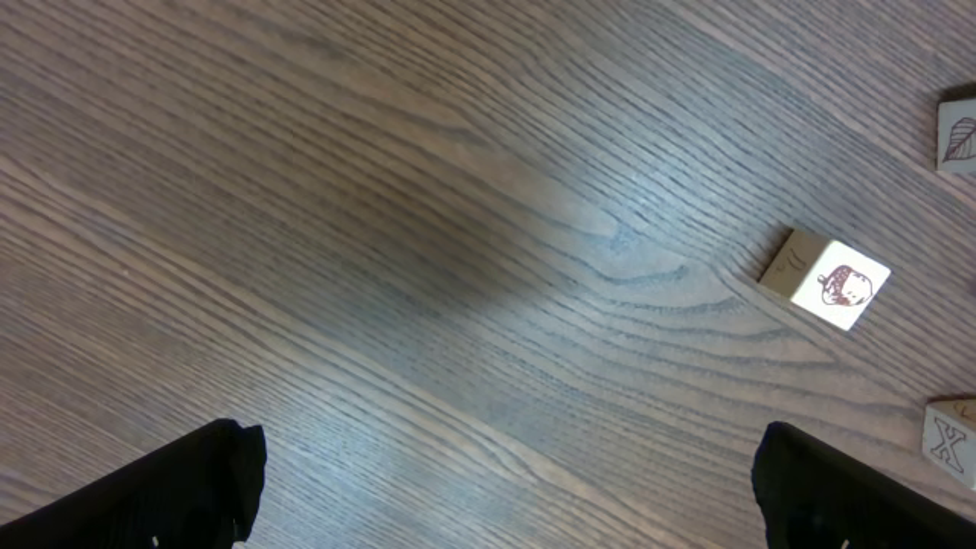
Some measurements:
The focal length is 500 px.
Q: If an opening were sized for the cube at (821,273) but the face drawing needed to pass through, would it be too wide or too narrow?
A: too wide
Q: Would a photo of the cube at (821,273) taken from the same distance as one of the face drawing show it smaller?
A: no
Q: Is the face drawing's pixel x-coordinate greater than half the image width?
A: yes
